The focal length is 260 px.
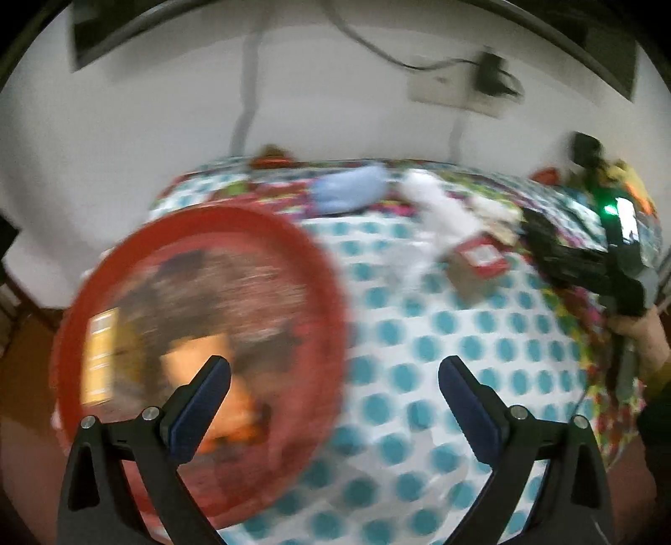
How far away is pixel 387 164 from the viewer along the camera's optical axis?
0.392 meters

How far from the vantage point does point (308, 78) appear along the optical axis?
0.294m

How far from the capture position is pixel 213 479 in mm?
135

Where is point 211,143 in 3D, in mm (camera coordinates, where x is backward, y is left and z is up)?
(-366, 213, 245)

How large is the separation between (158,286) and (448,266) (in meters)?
0.314

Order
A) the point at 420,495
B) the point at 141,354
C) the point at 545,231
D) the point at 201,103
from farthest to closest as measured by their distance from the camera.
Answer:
the point at 201,103 → the point at 545,231 → the point at 141,354 → the point at 420,495

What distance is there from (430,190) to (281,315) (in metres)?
0.212

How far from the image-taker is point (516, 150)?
36.2 cm

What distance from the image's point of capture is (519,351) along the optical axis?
192 mm

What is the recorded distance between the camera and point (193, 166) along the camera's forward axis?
0.396 metres

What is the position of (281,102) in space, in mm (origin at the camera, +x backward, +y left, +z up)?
(-323, 82, 282)

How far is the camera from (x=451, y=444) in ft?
0.498

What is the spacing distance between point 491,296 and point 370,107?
325 mm

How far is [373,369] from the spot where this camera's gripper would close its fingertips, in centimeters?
7.7

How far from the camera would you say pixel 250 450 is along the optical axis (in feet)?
0.499

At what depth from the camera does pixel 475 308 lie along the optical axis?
22.4cm

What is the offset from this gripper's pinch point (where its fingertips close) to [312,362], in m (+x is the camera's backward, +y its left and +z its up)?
(-0.066, 0.017, -0.027)

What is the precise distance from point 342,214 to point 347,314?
16.7 centimetres

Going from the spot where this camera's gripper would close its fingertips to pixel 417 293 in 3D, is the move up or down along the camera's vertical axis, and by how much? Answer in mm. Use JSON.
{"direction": "up", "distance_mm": 26}

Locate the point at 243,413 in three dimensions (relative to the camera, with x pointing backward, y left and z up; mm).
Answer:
(-141, 57, -81)

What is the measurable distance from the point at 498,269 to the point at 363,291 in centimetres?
12.8

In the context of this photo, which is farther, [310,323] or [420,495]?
[310,323]

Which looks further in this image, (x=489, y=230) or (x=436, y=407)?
(x=489, y=230)

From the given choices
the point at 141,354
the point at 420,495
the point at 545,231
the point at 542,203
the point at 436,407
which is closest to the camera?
the point at 420,495

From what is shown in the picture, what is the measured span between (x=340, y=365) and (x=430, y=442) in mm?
93

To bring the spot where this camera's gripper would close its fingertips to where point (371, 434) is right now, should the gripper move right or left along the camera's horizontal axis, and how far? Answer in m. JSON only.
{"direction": "right", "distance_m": 0.027}

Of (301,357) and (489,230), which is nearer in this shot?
(301,357)
